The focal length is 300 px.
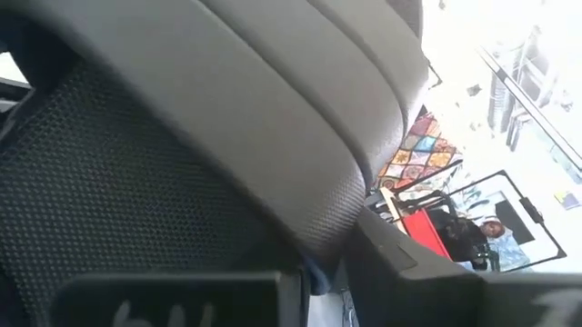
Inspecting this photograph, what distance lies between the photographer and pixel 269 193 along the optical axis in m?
0.073

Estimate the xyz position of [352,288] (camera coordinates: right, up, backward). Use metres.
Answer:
(0.018, -0.037, -0.086)

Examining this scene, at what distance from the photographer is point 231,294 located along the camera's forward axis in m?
0.033

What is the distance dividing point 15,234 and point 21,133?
27 millimetres

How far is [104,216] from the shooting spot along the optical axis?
0.281 ft

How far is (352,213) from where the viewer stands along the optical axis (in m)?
0.083

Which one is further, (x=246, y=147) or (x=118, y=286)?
(x=246, y=147)

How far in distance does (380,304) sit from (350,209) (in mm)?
27

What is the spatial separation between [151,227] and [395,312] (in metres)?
0.070

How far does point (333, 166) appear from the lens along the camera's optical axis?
82 mm

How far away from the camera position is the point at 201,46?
74 mm

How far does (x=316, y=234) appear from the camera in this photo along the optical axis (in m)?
0.076

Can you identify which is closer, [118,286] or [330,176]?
[118,286]

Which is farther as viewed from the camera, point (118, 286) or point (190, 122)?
point (190, 122)

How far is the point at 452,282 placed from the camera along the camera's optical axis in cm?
4.4

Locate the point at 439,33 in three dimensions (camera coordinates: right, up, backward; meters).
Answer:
(1.767, 1.515, -3.426)

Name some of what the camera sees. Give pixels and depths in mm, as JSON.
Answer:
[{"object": "textured footbed", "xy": [108, 200], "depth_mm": 86}]

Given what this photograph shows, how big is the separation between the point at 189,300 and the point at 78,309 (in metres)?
0.013
